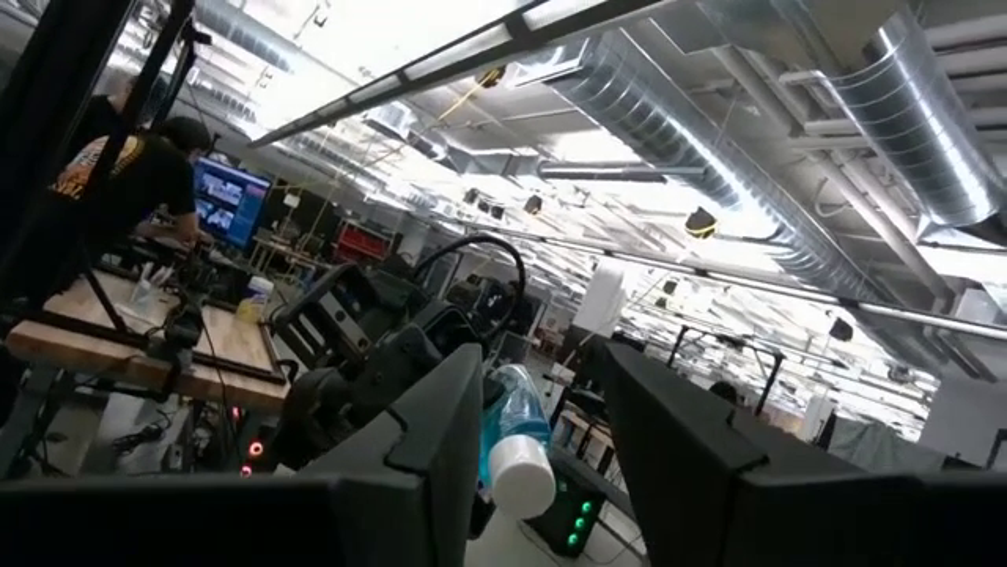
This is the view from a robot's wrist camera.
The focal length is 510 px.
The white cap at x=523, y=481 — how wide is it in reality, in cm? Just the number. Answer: 2.1
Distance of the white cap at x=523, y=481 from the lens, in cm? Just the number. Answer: 17.6
